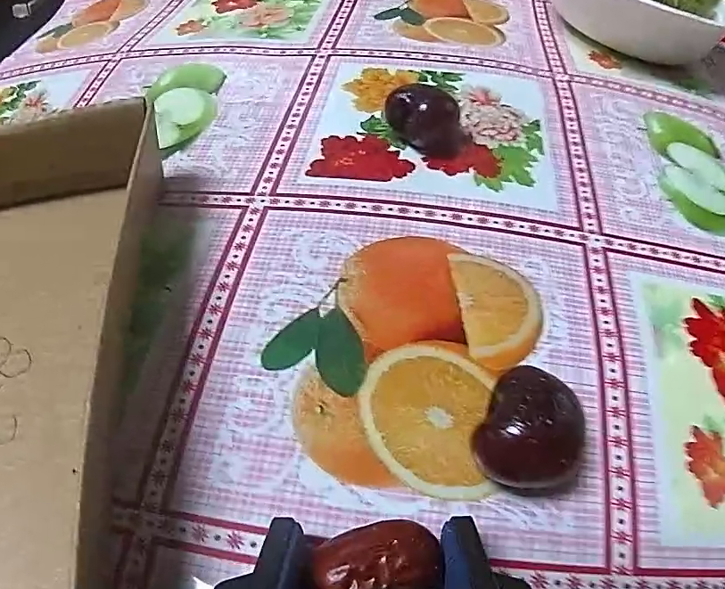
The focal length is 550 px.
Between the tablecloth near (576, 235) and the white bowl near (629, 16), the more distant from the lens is the white bowl.
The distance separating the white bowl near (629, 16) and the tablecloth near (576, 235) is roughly 163 millimetres.
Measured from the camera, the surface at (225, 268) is 179 millimetres away.
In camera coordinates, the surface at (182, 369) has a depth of 154 millimetres.
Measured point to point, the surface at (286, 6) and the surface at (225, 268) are 227 millimetres apart.
